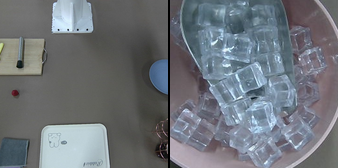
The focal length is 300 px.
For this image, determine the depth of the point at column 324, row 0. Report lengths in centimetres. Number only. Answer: 37.1
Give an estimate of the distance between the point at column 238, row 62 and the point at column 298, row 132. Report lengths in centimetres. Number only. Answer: 8.9
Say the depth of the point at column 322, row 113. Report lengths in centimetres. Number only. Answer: 30.2
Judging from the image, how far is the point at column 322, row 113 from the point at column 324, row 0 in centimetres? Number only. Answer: 15.1
